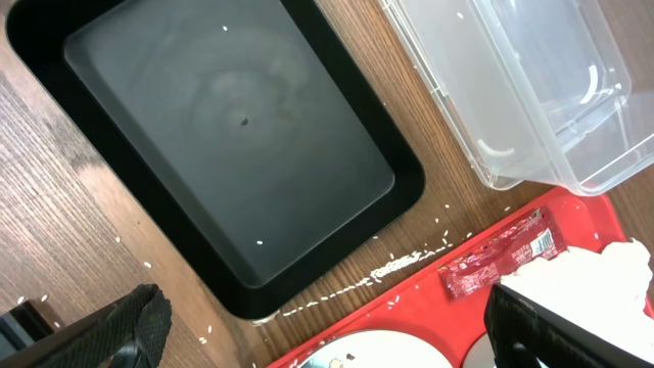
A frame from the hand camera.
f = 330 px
**What sign is the red wrapper's horizontal offset from centre if rightward counts as positive, positive or negative?**
positive

**Would pulling the black tray at pixel (x=212, y=90) to the left bring it closer to the centre of the photo?**
no

**Which way does the red wrapper travel if it's shoved inward, toward the photo's middle, right or left?**
left

